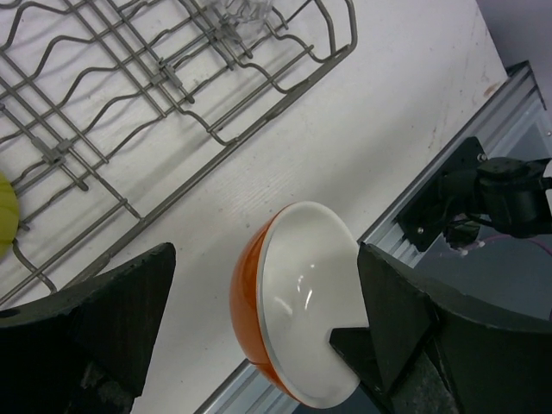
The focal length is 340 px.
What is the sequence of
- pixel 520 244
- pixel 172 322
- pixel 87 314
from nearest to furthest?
1. pixel 87 314
2. pixel 172 322
3. pixel 520 244

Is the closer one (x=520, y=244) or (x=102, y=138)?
(x=102, y=138)

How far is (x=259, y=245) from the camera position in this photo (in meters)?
0.187

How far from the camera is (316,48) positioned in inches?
15.91

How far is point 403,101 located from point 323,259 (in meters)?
0.326

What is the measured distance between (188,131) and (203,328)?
207 millimetres

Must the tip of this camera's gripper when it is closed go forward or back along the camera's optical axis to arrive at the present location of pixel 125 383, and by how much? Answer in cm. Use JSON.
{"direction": "back", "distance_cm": 4.3}

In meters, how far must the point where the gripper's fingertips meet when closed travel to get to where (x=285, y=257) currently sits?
0.081

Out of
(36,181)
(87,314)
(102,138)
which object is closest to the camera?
(87,314)

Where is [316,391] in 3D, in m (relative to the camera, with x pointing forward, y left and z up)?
(0.191, -0.020, -0.104)

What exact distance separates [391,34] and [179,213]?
36.7 centimetres

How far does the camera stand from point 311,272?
0.784 ft

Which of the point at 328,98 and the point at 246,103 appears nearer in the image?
the point at 246,103

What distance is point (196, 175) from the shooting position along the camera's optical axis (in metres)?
0.349

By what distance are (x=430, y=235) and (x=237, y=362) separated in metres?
0.318

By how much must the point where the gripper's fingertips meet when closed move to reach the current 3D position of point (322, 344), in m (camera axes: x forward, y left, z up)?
(0.076, -0.035, -0.066)

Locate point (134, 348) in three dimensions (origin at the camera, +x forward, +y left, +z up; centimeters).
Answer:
(11.0, 4.9, -4.6)

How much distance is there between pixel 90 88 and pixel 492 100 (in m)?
0.577

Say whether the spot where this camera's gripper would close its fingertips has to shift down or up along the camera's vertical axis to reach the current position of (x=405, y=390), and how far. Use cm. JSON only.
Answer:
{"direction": "down", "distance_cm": 2.5}

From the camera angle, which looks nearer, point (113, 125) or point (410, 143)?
point (113, 125)

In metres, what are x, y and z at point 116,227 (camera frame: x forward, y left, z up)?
(0.318, 0.158, -0.017)

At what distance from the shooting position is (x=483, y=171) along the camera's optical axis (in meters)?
0.403

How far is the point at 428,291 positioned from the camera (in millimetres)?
93

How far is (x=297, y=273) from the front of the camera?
0.236m

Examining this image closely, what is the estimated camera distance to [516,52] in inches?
22.77

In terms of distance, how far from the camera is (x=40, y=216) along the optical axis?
0.956ft
